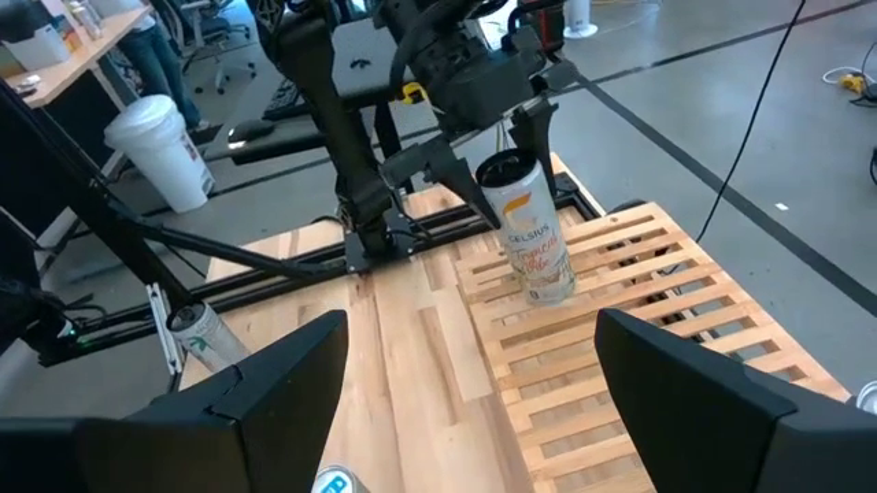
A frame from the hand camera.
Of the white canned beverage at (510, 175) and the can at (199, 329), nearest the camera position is the white canned beverage.
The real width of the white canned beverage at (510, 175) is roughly 2.1in.
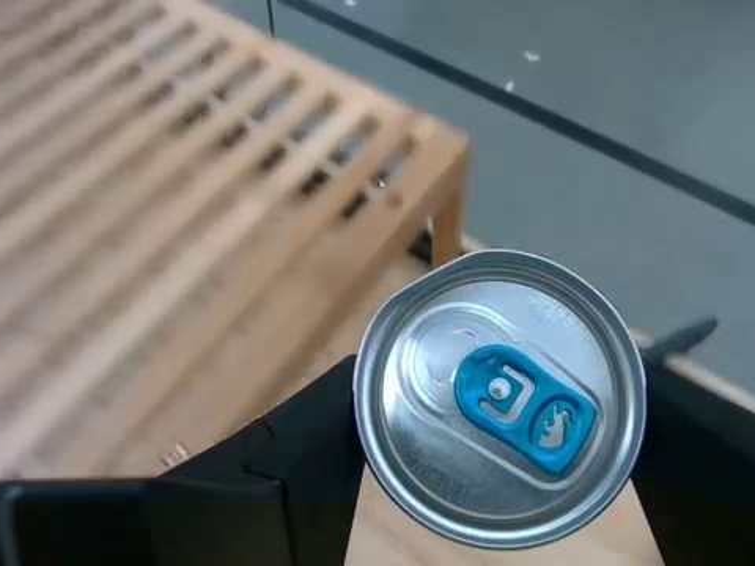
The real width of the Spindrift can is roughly 1.9in.
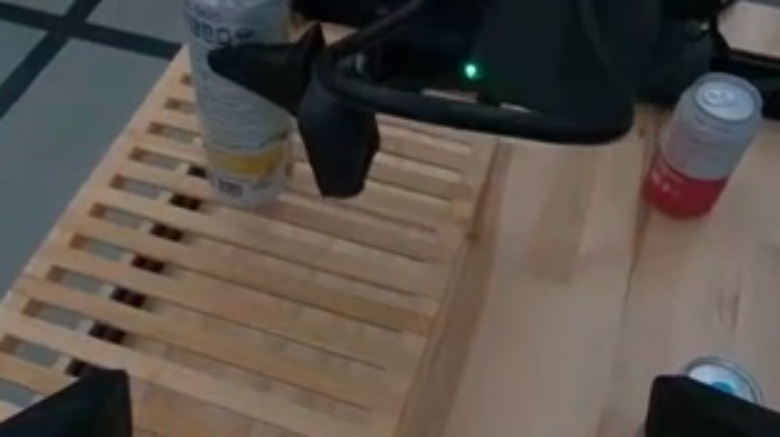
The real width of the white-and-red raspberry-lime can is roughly 2.6in.
